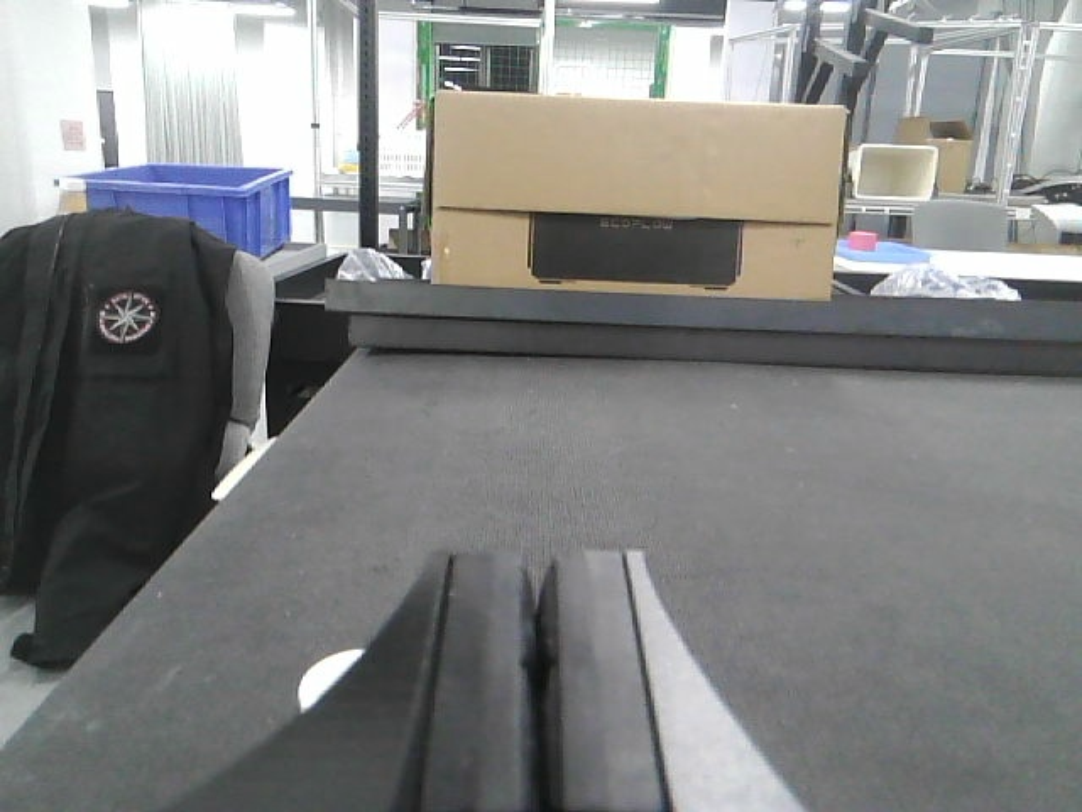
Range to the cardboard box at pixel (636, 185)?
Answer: 95.0cm.
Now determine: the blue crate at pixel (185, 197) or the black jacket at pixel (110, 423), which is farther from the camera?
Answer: The blue crate.
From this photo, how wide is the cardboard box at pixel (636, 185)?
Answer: 21.7cm.
